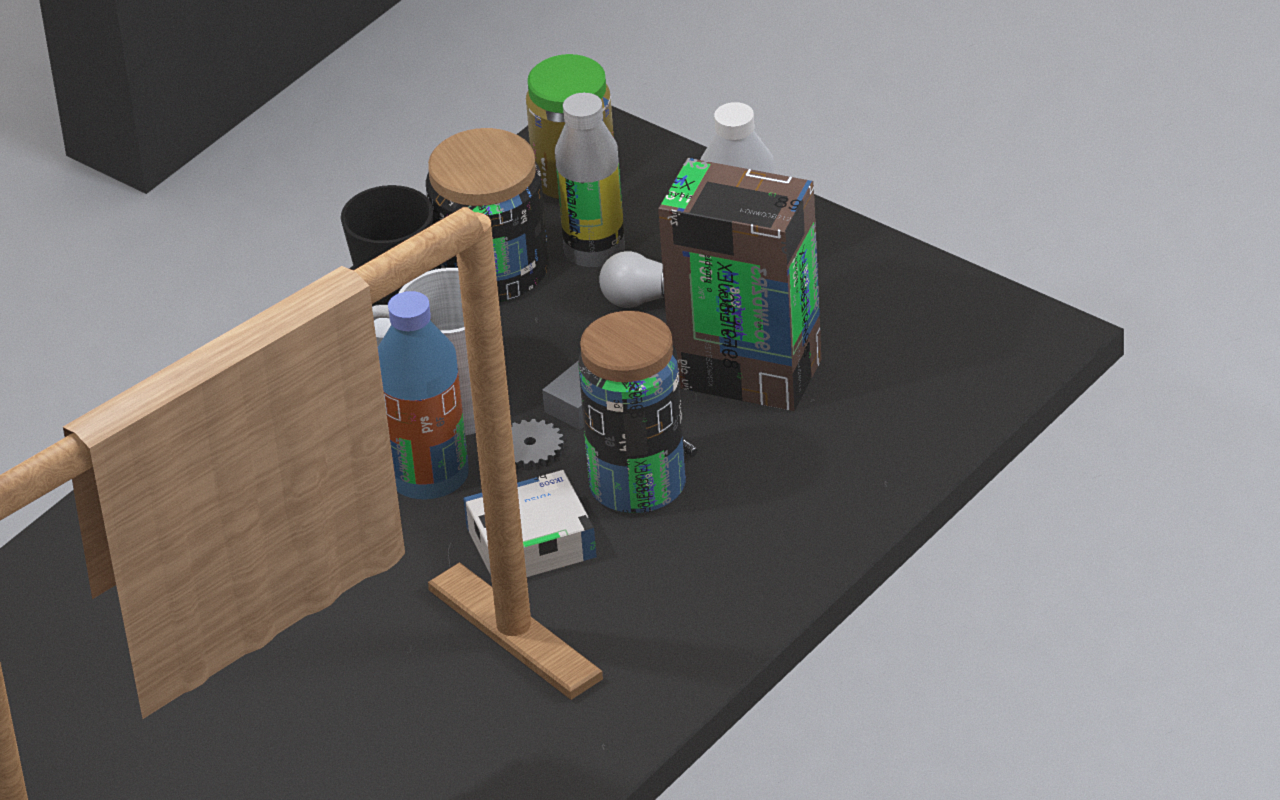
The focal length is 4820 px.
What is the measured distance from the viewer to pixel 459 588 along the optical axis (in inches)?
137.65

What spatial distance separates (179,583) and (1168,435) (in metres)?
1.719

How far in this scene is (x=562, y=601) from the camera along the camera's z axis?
3.497m

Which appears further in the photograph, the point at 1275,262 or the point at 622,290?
the point at 1275,262

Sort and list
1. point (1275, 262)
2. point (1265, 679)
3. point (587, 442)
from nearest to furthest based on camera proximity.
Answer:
point (587, 442) → point (1265, 679) → point (1275, 262)

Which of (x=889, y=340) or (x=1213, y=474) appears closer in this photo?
(x=889, y=340)

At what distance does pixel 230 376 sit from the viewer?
10.207 feet

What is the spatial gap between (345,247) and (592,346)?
151.3cm

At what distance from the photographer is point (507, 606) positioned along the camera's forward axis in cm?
343.6

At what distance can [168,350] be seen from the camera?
486.4 cm

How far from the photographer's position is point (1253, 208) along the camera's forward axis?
4935mm

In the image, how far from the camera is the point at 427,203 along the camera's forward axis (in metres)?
3.706

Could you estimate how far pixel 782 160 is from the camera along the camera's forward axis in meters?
5.041

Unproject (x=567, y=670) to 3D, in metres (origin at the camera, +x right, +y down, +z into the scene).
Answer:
(-0.052, 0.192, 3.425)

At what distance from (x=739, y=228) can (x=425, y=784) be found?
487mm

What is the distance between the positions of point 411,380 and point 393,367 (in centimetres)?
1.6

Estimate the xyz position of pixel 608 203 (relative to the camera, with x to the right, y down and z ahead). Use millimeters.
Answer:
(-25, -153, 3751)

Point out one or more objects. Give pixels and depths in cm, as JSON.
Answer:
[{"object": "bottle", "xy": [588, 184], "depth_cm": 373.2}]
